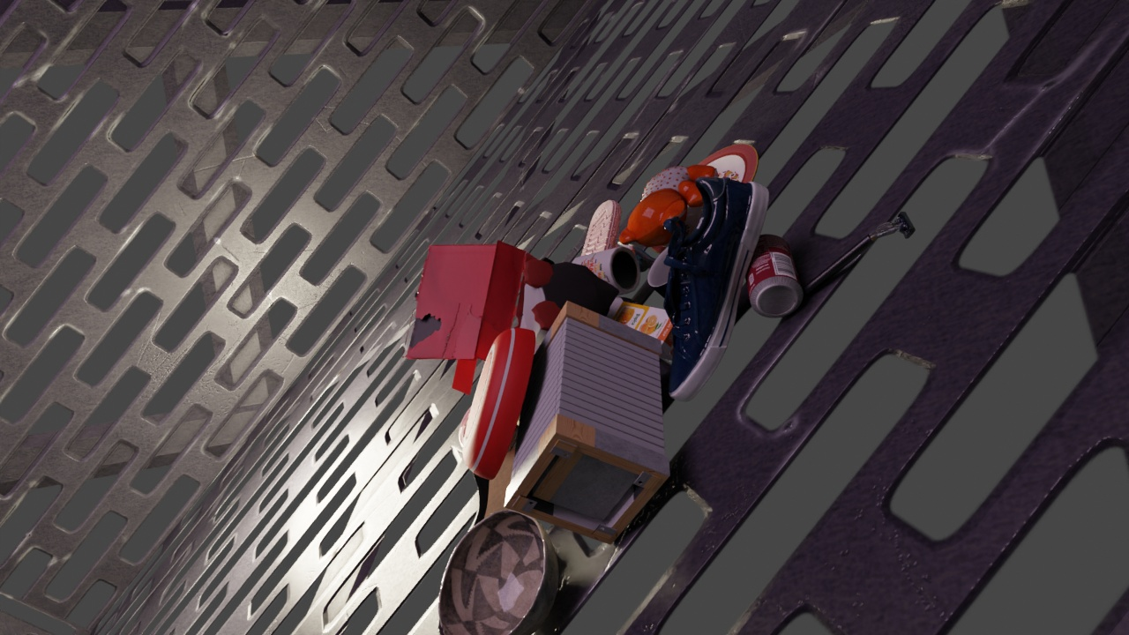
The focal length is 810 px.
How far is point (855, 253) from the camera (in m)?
0.945
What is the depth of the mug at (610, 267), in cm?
130.9
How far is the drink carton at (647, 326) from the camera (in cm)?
116.6
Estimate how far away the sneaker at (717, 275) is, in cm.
102.6
